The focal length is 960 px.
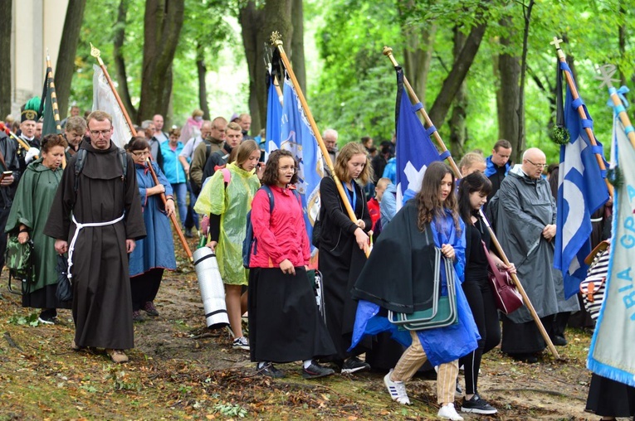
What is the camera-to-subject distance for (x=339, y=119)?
113 ft

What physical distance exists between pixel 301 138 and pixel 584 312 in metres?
5.11

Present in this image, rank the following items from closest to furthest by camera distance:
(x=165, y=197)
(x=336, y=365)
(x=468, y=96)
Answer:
(x=336, y=365), (x=165, y=197), (x=468, y=96)

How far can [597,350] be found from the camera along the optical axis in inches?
257

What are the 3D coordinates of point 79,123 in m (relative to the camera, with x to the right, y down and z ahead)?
(-2.60, -0.96, 10.45)

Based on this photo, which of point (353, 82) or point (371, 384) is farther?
point (353, 82)

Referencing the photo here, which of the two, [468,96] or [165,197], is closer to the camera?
[165,197]

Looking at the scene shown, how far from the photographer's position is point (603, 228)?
1228 centimetres

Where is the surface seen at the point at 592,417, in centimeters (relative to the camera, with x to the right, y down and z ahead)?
(241, 181, 838)

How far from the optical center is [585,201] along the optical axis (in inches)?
336

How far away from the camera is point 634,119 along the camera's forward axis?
27.9m

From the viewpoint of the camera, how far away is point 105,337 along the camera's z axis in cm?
863

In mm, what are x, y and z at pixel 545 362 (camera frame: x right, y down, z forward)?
(2563, 1710, 10734)

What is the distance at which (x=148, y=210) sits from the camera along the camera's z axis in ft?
35.2

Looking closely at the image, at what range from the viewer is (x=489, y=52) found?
29188 mm

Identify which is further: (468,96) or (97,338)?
(468,96)

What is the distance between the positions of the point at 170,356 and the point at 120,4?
2260cm

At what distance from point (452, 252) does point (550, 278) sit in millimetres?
3939

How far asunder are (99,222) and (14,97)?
17.6 meters

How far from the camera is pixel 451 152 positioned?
26.5 meters

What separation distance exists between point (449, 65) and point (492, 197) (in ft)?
72.2

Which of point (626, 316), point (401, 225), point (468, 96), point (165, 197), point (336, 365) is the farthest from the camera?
point (468, 96)

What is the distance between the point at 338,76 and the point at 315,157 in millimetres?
25293
